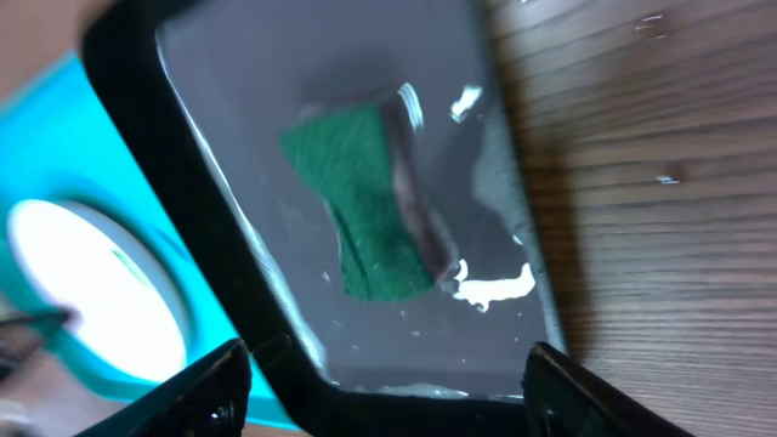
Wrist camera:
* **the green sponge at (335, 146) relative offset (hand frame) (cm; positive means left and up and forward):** [2.3, 2.7, 10.2]
